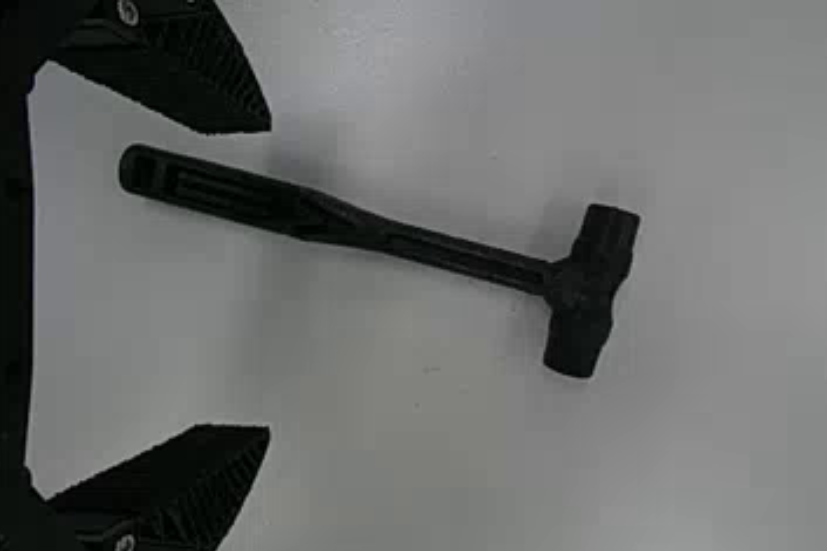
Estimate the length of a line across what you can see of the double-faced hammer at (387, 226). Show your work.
True span ≈ 19.9 cm
Endpoints: (135, 145), (612, 298)
Span in the image = √((612 - 135)² + (298 - 145)²) = 501 px
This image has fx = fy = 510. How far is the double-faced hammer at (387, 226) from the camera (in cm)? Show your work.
Depth = focal length · true span / span in the image = 510 · 19.9 / 501 = 20.3 cm
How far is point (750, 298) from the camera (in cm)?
22.5
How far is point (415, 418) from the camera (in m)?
0.231
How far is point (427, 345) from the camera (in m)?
0.226
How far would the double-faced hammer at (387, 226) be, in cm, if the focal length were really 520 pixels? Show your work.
Depth = focal length · true span / span in the image = 520 · 19.9 / 501 = 20.7 cm
